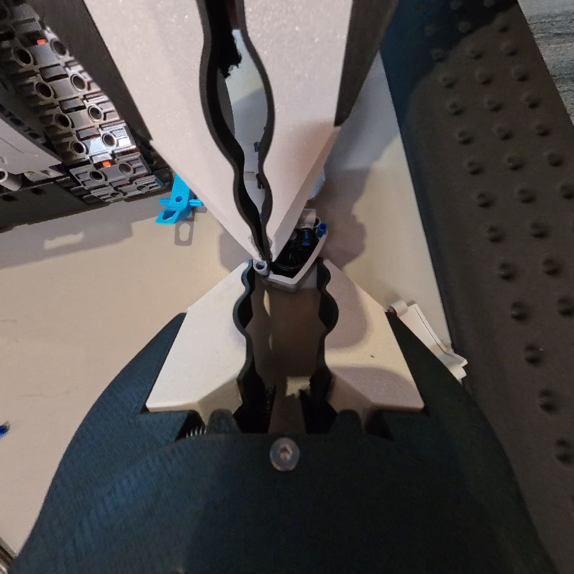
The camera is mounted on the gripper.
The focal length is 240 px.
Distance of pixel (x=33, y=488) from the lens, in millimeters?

Approx. 130 mm

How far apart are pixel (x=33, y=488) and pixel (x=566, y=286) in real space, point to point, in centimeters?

Approx. 30.6 cm

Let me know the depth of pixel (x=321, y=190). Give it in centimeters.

Approx. 16.6 cm

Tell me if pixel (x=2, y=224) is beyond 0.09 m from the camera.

Yes

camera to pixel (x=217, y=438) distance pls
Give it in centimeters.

Approx. 5.1 cm

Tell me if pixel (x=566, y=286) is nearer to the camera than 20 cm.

Yes

